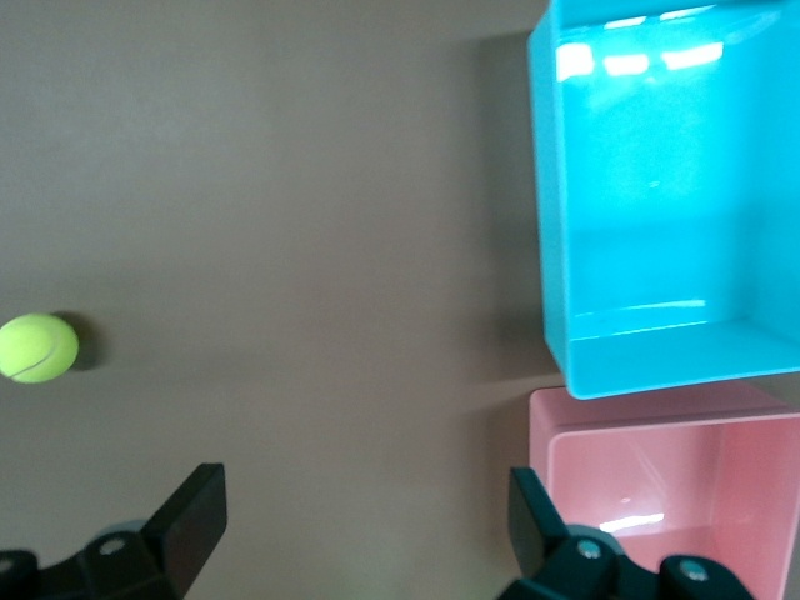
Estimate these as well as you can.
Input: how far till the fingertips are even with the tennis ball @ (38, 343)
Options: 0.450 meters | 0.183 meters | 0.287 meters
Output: 0.287 meters
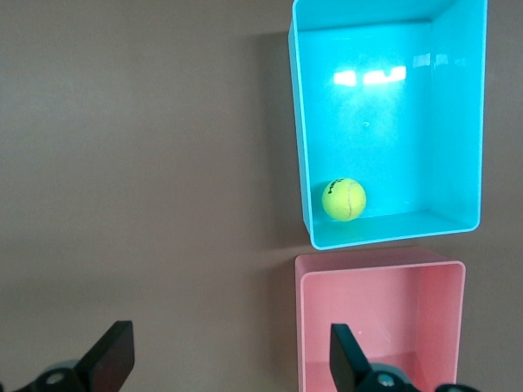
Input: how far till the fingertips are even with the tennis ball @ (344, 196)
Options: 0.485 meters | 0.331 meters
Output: 0.331 meters
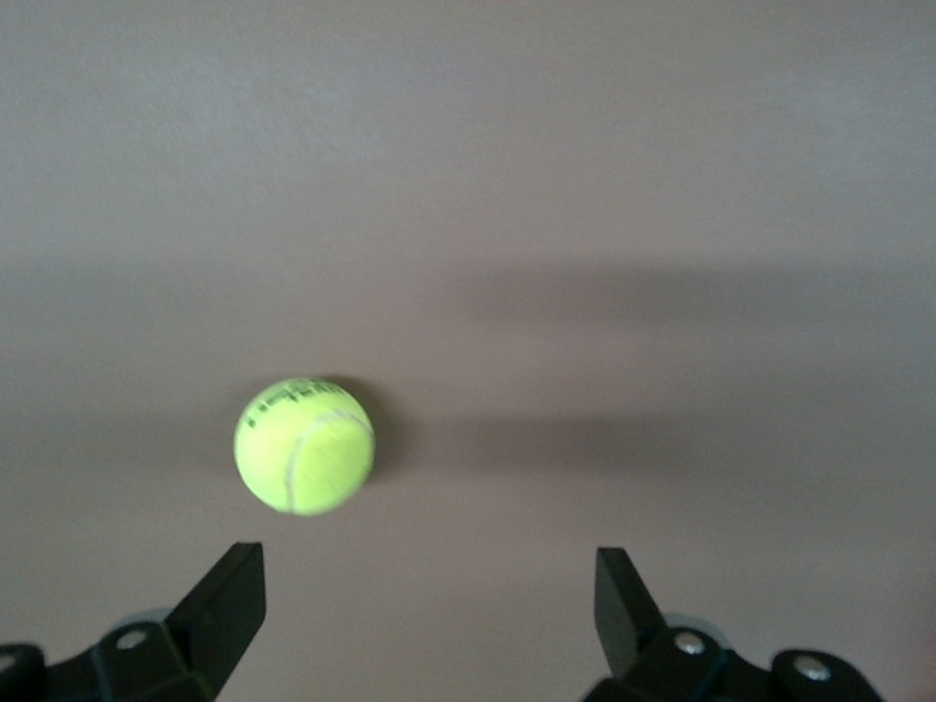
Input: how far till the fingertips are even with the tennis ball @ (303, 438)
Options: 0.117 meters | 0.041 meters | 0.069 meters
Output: 0.117 meters
